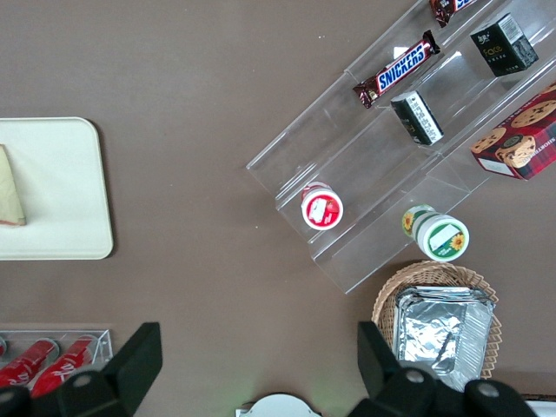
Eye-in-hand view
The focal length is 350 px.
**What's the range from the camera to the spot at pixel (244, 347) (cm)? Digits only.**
68.3

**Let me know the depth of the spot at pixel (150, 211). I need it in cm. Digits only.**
61.6

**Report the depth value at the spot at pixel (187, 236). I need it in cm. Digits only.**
62.6

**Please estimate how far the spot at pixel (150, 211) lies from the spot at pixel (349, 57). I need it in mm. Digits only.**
425

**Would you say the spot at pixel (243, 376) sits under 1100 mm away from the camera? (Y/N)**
Y

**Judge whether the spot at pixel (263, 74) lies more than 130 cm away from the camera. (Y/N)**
N

